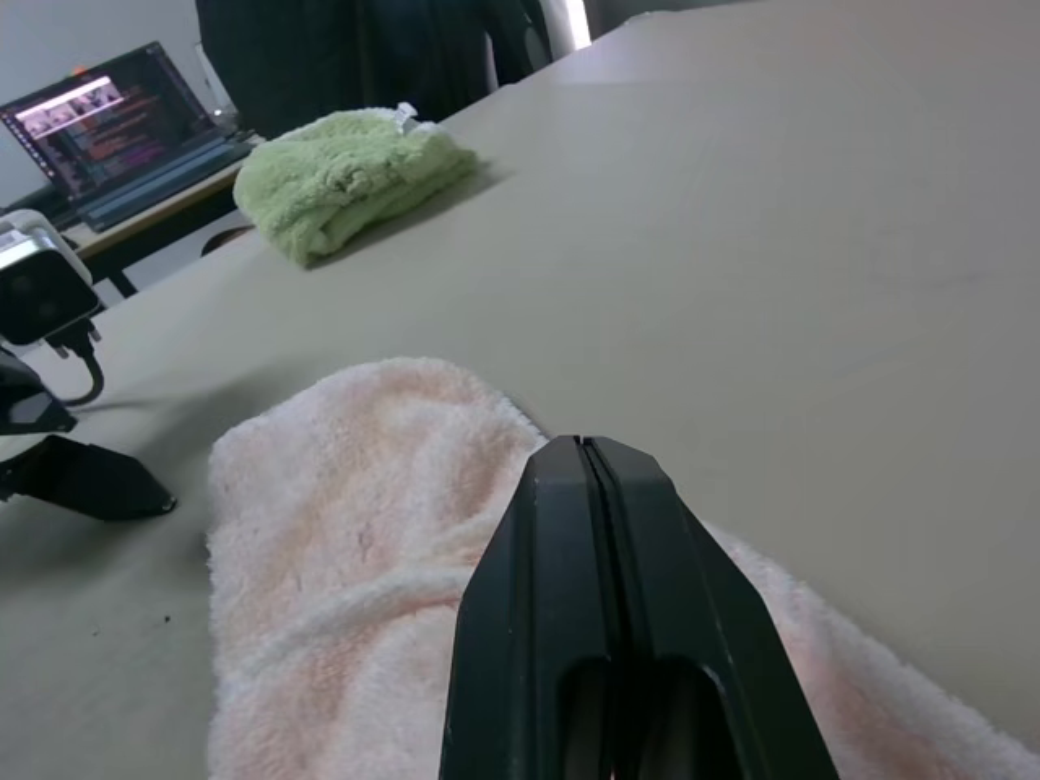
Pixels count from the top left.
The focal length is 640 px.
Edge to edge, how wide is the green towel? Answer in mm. 138 millimetres.
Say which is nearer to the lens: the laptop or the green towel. The green towel.
